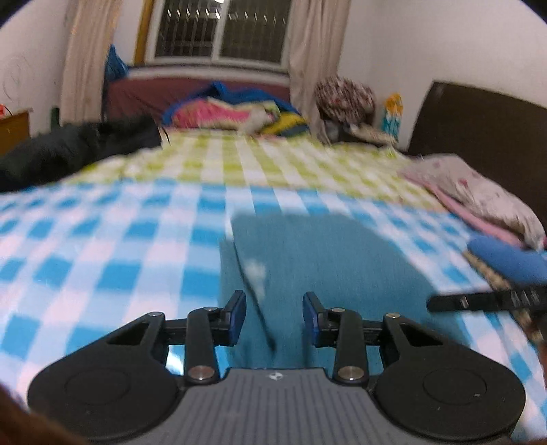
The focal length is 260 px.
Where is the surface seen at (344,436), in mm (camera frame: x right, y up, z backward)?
(13, -38, -37)

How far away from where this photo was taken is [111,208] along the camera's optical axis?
0.401 metres

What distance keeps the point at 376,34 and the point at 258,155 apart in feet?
6.639

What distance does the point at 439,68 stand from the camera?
3.793 feet

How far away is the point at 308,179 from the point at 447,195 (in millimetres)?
564

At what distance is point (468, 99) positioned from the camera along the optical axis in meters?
0.961

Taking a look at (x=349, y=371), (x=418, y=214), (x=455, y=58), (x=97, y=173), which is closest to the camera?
(x=349, y=371)

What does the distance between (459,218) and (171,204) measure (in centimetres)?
88.6

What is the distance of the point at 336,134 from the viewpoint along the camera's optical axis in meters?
1.910

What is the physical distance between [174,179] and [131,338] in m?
0.554

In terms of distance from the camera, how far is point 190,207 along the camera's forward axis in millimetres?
456

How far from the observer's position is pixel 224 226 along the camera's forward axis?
1.395 feet

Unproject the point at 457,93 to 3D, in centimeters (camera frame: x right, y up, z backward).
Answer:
(106.4, 84.3, -102.6)

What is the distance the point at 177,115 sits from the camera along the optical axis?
5.248ft

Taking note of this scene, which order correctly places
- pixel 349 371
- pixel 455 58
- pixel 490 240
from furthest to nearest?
pixel 455 58
pixel 490 240
pixel 349 371

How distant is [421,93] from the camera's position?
4.492 ft

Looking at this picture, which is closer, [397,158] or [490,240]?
[490,240]

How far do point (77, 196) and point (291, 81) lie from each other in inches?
76.21

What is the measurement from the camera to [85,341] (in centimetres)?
18.2

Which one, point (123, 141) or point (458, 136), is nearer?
point (123, 141)

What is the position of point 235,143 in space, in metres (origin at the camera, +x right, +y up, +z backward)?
(-0.167, 0.381, -0.973)

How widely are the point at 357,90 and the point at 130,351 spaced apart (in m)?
2.108

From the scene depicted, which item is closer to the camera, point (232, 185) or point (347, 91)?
point (232, 185)
